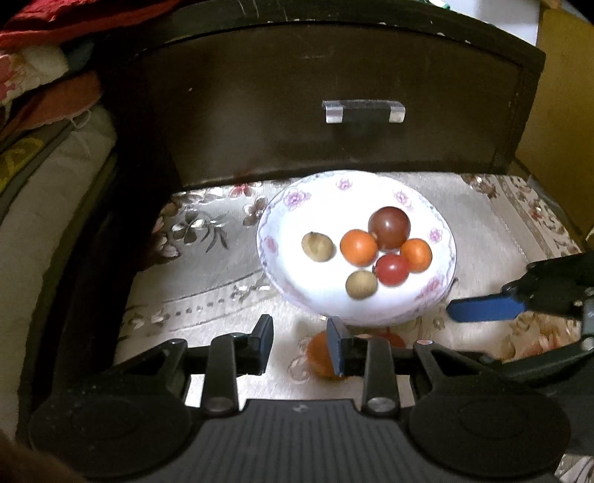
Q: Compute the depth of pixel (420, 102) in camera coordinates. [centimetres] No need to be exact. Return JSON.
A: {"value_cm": 26}
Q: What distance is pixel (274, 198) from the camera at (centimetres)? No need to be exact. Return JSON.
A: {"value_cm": 27}
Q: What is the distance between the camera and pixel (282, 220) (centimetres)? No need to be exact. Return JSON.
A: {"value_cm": 27}
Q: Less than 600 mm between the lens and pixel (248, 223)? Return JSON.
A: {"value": true}
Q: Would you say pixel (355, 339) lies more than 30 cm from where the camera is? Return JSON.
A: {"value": false}
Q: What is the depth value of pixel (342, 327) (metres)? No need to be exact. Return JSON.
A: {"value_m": 0.13}
